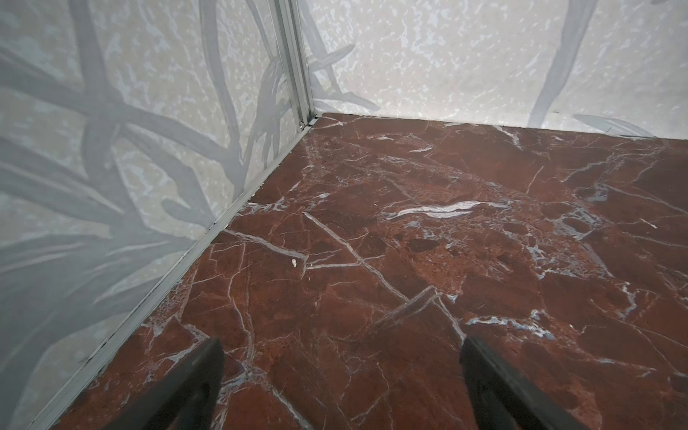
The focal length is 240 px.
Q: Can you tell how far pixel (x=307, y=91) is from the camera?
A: 0.458 meters
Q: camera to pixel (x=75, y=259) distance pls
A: 0.216 meters
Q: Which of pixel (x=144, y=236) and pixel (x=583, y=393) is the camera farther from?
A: Pixel (x=144, y=236)
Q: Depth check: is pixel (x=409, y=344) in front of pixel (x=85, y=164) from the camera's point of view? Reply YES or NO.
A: YES
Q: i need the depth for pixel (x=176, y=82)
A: 0.269 meters
